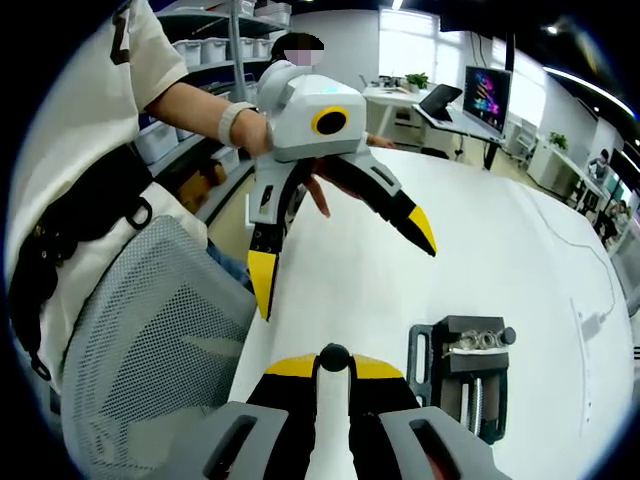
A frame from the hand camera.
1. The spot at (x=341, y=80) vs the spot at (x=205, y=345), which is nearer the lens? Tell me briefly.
Should be the spot at (x=205, y=345).
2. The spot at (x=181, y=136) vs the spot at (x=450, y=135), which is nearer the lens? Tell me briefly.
Should be the spot at (x=181, y=136).
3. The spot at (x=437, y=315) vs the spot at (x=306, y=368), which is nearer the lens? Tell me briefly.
Should be the spot at (x=306, y=368).
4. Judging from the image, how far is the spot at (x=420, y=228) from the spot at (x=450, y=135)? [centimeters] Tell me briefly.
~291.8 centimeters
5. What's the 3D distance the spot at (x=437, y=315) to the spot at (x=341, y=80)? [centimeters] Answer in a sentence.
I get 428.0 centimeters.
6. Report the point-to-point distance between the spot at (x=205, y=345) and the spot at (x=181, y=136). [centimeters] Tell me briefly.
Around 147.4 centimeters.
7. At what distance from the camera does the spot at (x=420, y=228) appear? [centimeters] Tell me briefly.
18.0 centimeters or so.
